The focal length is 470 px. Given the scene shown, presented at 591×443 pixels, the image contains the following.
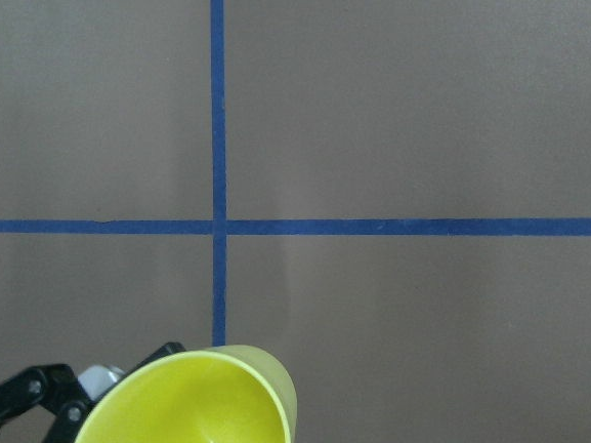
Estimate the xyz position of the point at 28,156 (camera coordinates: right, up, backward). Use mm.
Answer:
(-212, 52, -375)

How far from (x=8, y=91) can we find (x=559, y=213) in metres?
0.41

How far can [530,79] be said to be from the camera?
10.62 inches

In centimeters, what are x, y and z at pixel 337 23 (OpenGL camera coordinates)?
(2.7, 12.8, -30.3)

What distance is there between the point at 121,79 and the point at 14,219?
143 millimetres

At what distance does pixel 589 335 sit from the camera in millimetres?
260

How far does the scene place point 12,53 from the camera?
38.0 centimetres

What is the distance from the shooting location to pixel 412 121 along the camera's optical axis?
0.29 meters

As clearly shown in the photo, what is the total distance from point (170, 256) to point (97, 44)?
172 millimetres

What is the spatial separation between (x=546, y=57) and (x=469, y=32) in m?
0.05

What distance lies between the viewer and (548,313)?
26.6 cm

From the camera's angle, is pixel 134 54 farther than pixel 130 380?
Yes

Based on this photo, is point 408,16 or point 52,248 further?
point 52,248

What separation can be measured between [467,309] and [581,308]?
6.0cm

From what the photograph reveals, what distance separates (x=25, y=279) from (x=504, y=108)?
1.205 feet

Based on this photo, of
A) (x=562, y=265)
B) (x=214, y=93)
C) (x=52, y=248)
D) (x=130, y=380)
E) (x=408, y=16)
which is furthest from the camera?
(x=52, y=248)

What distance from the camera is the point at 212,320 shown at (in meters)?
0.33

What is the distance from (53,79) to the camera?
36.8cm

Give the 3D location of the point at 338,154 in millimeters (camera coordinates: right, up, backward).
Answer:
(28, 43, -302)

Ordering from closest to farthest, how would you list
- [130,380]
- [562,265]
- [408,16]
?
[130,380]
[562,265]
[408,16]

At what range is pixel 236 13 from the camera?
0.32 m

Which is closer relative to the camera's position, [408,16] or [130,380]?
[130,380]

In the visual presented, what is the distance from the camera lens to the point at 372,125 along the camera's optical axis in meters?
0.30
